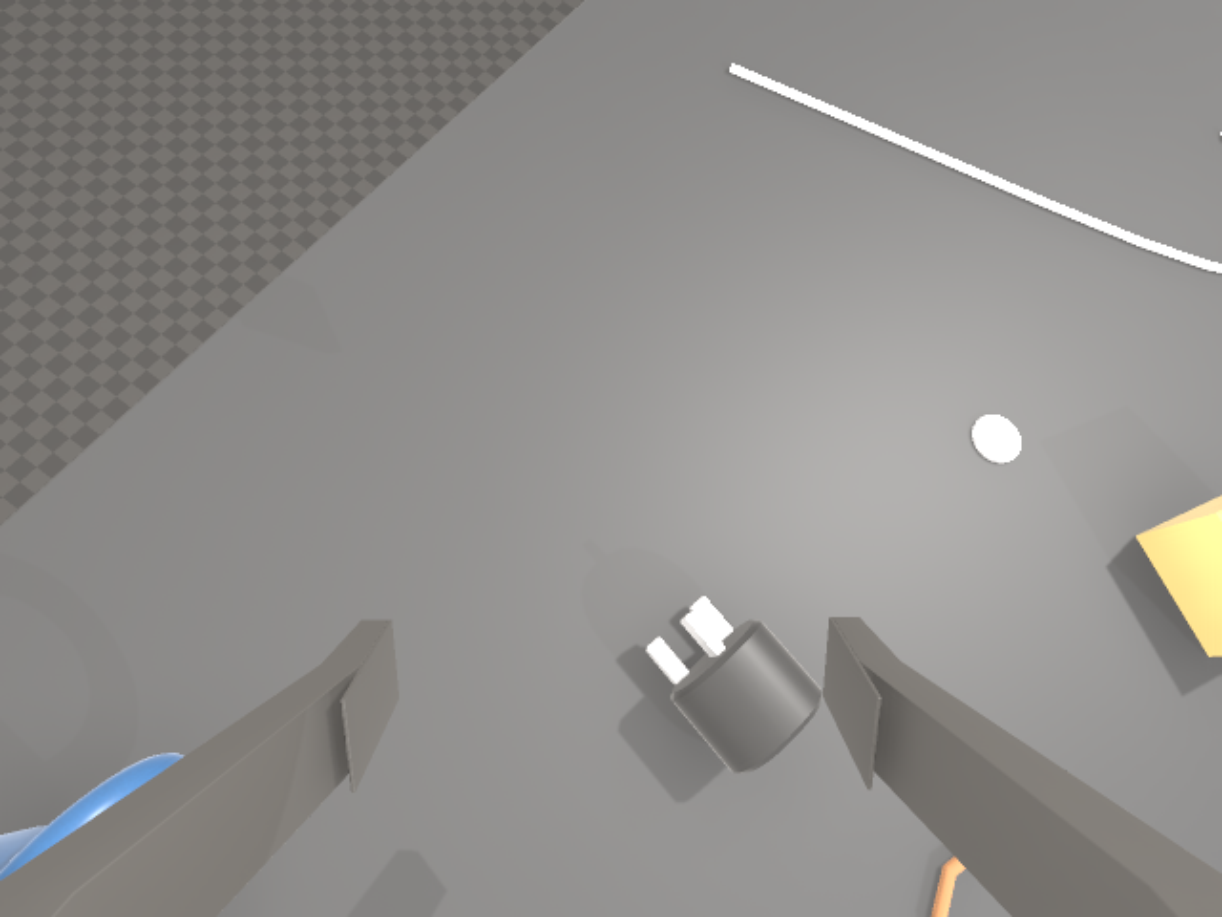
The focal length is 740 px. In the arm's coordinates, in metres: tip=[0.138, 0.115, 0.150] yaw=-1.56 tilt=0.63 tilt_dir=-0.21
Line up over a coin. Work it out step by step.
Coin: at (997, 438)
Where the gripper would land if it went straight down: (558, 684)
Error right in the image: about 0.185 m
Error up in the image: about 0.102 m
Image right, in the arm's axes = (cos(yaw), sin(yaw)) = (cos(-1.56), sin(-1.56)) = (0.011, -1.000)
Image up, in the arm's axes = (-sin(yaw), cos(yaw)) = (1.000, 0.011)
Move = error right * image right + error up * image up = 0.185 * (0.011, -1.000) + 0.102 * (1.000, 0.011) = (0.104, -0.184) m
New position = tip + move = (0.138, 0.115) + (0.104, -0.184) = (0.242, -0.069) m
Length of the move = sqrt(0.104^2 + (-0.184)^2) = 0.211 m
Already lined up (within 0.02 m)? 0.211 >= 0.02, so no
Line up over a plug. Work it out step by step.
Plug: at (739, 688)
Where the gripper would land if it went straight down: (558, 684)
Error right in the image: about 0.054 m
Error up in the image: about -0.002 m
Image right, in the arm's axes = (cos(yaw), sin(yaw)) = (cos(-1.56), sin(-1.56)) = (0.011, -1.000)
Image up, in the arm's axes = (-sin(yaw), cos(yaw)) = (1.000, 0.011)
Move = error right * image right + error up * image up = 0.054 * (0.011, -1.000) + (-0.002) * (1.000, 0.011) = (-0.001, -0.054) m
New position = tip + move = (0.138, 0.115) + (-0.001, -0.054) = (0.137, 0.061) m
Length of the move = sqrt((-0.001)^2 + (-0.054)^2) = 0.054 m
Already lined up (within 0.02 m)? 0.054 >= 0.02, so no
